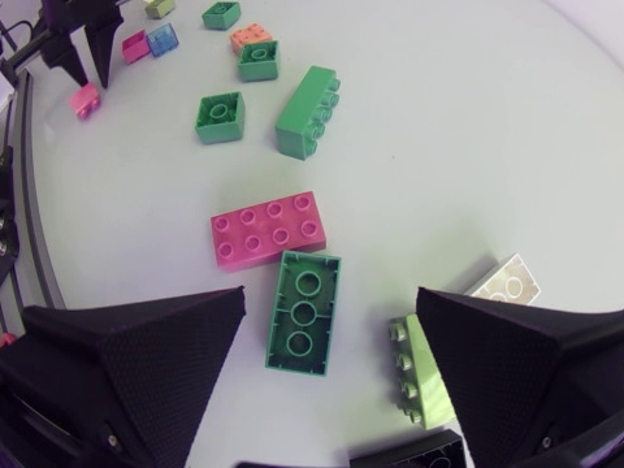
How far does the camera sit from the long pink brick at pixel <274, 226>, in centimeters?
Depth: 16.3 centimeters.

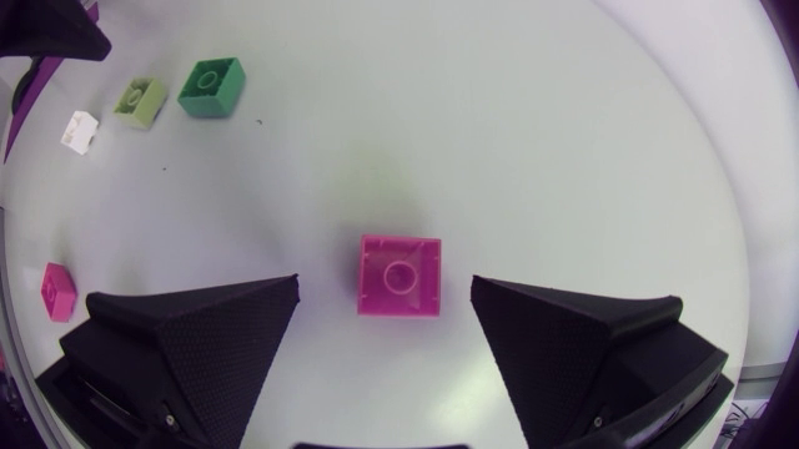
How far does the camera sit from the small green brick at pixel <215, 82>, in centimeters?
Depth: 12.8 centimeters.

